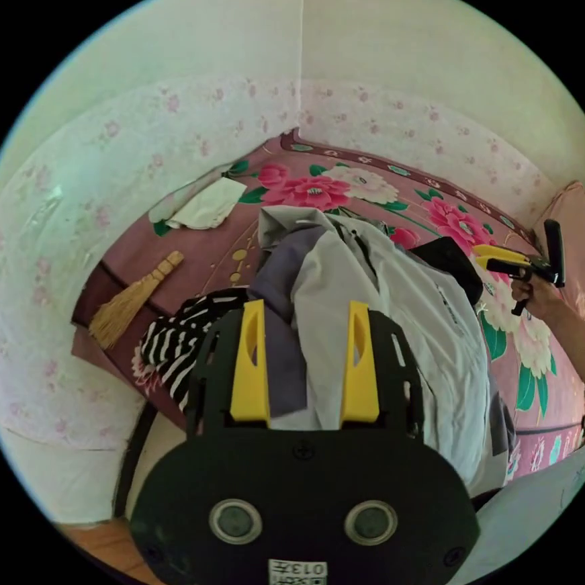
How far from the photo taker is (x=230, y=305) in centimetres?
41.3

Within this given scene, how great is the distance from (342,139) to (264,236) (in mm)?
1269

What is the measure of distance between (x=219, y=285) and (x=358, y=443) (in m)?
0.476

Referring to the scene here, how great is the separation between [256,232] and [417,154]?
1339 mm

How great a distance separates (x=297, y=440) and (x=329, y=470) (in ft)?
0.043

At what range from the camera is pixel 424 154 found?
938 mm

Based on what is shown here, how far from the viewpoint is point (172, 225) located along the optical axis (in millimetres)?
618

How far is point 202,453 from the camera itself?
0.041 metres

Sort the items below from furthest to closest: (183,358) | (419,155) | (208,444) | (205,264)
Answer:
(419,155) → (205,264) → (183,358) → (208,444)

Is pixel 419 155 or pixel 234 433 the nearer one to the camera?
pixel 234 433

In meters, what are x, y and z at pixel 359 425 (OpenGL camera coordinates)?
(0.024, -0.049, -0.056)

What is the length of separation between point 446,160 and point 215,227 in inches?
62.00

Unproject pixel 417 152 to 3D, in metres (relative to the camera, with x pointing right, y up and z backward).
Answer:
(0.865, 1.028, -0.951)

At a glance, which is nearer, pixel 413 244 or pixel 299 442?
pixel 299 442

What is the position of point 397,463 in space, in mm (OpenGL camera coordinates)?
(30, -50, -35)

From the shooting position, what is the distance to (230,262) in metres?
0.508

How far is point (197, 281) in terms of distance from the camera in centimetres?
47.7

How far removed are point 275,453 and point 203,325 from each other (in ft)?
1.255

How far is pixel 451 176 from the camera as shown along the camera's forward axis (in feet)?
3.088

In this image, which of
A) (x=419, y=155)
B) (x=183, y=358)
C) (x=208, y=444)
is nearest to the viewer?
(x=208, y=444)

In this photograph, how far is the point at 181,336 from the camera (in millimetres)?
355

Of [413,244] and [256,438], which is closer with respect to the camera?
[256,438]

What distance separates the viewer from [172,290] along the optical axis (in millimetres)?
463
